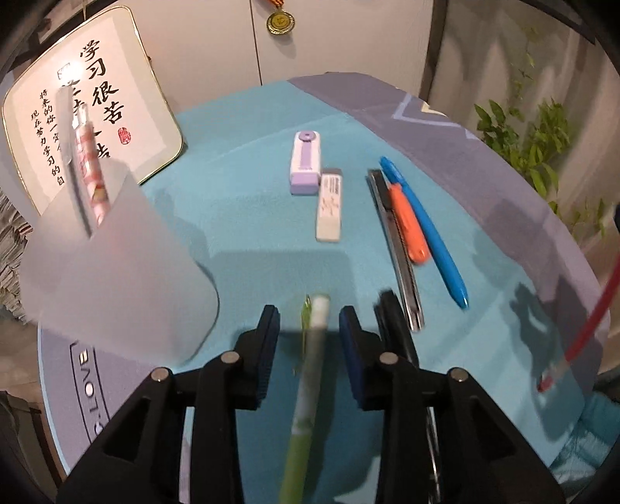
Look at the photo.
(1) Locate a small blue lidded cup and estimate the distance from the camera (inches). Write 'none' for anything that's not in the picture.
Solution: none
(2) Give the pixel coordinates of a blue pen. Write 'none' for anything that's not in the picture.
Solution: (429, 228)
(3) Compare the white eraser at pixel (329, 209) with pixel (466, 357): which one is closer to the camera? Write 'none' for anything that's not in the picture.
Solution: pixel (466, 357)
(4) Where in the image do you see a utility knife, and how far from the camera (in inches)? Write 'none' for anything that's not in the picture.
Solution: (395, 240), 5.8 inches
(5) Point to the frosted pen cup. Write 'none' for anything that's not in the picture.
Solution: (112, 267)
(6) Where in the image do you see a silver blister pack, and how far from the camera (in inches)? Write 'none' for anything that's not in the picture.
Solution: none
